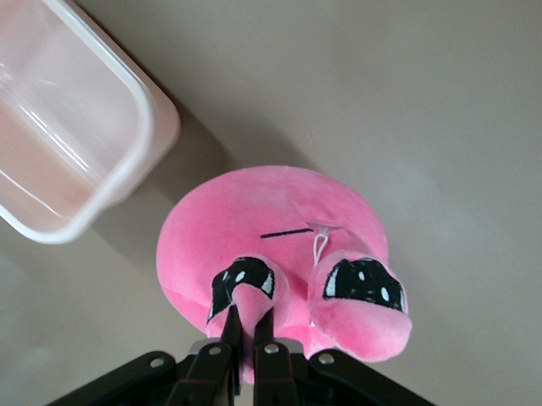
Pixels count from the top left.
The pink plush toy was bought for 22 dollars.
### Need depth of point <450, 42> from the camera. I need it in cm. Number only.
40.7

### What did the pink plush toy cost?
22 dollars

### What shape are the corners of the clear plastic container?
The container's corners are rounded.

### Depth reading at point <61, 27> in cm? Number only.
46.6

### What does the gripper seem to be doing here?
It seems to be grasping or reaching for the pink plush, perhaps to pick it up.

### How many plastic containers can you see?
There is one plastic container, partly in view.

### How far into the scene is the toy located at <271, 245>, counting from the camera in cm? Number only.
20.0

